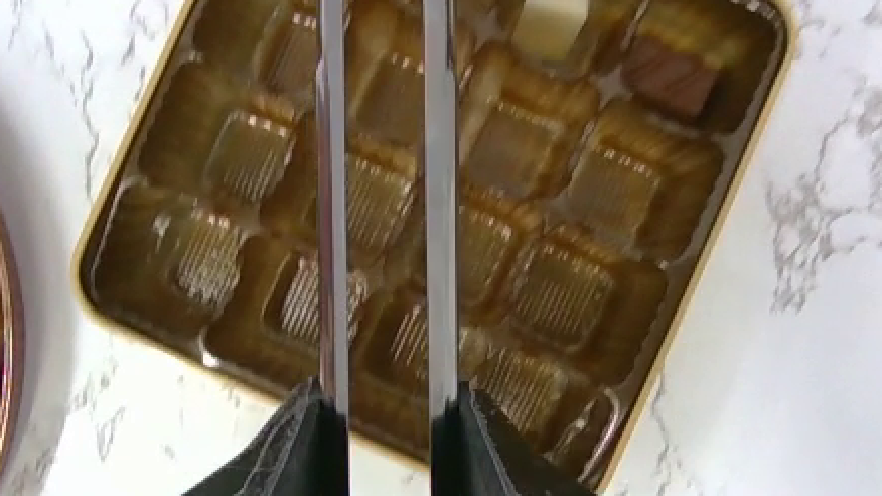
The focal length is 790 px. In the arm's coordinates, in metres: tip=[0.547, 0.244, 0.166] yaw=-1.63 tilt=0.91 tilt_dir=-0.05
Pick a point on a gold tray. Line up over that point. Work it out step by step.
Gold tray: pixel (566, 295)
Going straight down, the gripper lands at: (399, 370)
Gap right in the image ≈ 0.062 m
Gap up in the image ≈ 0.027 m
Image right, in the arm's axes = (cos(yaw), sin(yaw)) = (cos(-1.63), sin(-1.63)) = (-0.059, -0.998)
Image up, in the arm's axes = (-sin(yaw), cos(yaw)) = (0.998, -0.059)
Move = gap right × image right + gap up × image up = 0.062 × (-0.059, -0.998) + 0.027 × (0.998, -0.059) = (0.023, -0.063) m
Goal = tip + move = (0.547, 0.244) + (0.023, -0.063) = (0.570, 0.181) m
Length of the move = √(0.023² + (-0.063)²) = 0.067 m
Already lined up (within 0.02 m)? 0.067 ≥ 0.02, so no
